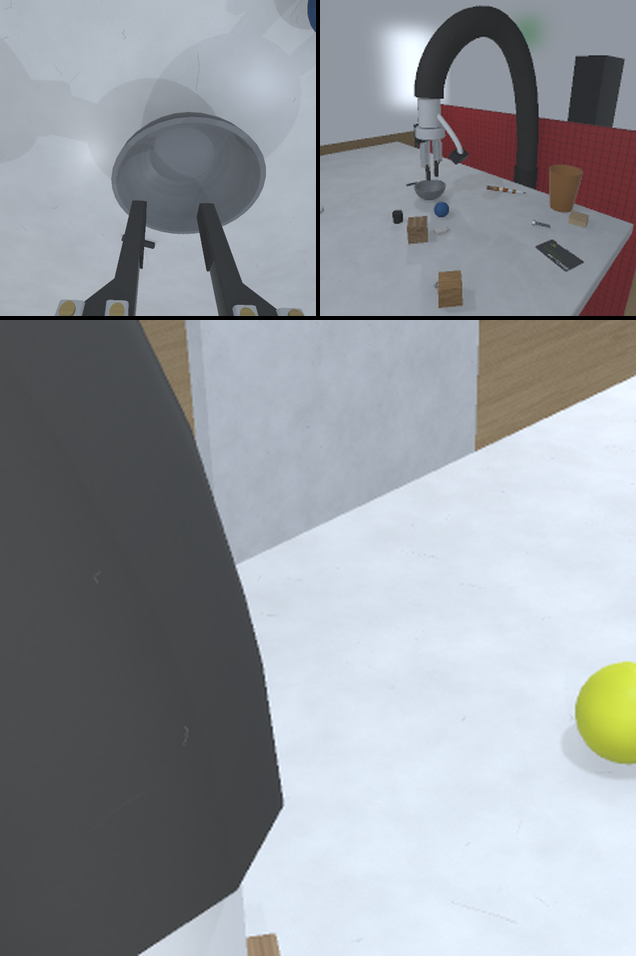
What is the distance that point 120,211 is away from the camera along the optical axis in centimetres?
19.3

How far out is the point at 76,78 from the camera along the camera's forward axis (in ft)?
0.41

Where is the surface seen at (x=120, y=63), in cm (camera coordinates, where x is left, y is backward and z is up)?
(2.3, -12.0, 5.7)

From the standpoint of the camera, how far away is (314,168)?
0.16 m

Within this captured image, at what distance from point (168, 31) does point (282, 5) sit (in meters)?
0.06

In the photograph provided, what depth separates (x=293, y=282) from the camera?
0.872 ft

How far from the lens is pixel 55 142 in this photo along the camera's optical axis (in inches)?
5.95

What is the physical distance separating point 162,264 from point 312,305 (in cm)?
25.0

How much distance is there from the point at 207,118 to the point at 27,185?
166 millimetres

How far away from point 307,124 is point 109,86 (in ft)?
0.45

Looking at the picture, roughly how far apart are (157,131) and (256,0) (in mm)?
87

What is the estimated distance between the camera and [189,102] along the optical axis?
0.436 ft

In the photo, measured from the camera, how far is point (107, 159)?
16.0 cm

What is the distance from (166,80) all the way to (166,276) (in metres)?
0.24

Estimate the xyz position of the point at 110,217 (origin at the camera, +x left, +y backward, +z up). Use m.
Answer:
(0.048, -0.199, -0.059)

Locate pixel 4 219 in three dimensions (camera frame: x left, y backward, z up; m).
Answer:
(0.158, -0.203, -0.063)

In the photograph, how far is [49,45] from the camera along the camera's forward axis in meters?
0.12

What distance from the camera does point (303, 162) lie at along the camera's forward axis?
15.9 centimetres
